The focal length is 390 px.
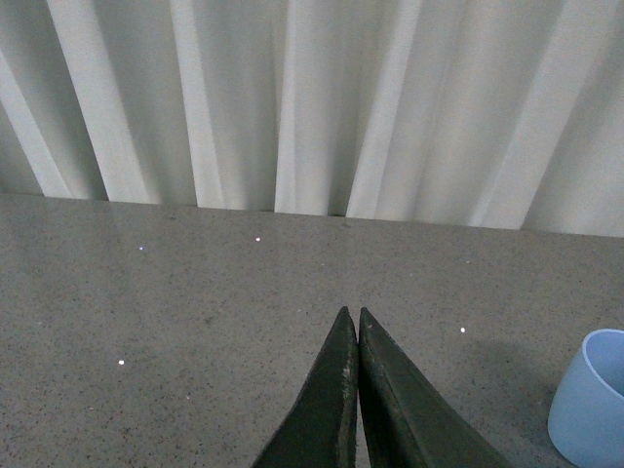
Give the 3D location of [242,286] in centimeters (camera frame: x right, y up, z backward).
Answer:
(-8.8, -5.9, -49.5)

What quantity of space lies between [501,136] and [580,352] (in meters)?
0.36

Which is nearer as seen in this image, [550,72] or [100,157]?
[550,72]

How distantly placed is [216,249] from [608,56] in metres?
0.58

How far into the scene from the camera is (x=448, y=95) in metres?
0.54

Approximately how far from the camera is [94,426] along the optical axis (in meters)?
0.34

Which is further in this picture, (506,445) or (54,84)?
(54,84)

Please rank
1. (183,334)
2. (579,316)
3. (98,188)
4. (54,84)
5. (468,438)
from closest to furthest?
(468,438) < (183,334) < (579,316) < (54,84) < (98,188)

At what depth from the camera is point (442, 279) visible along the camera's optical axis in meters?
0.52

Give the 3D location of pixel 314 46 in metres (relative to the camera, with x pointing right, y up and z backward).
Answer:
(0.003, 0.240, -0.480)

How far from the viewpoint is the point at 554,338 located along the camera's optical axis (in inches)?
17.41

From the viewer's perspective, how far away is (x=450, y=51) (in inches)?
19.65

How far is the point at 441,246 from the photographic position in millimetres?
590

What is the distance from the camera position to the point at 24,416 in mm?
342

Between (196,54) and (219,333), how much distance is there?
34.3 cm

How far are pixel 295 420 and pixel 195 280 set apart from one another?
18.15 inches

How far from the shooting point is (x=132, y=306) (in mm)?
457

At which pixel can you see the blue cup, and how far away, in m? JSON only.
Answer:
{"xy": [590, 400], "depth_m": 0.284}
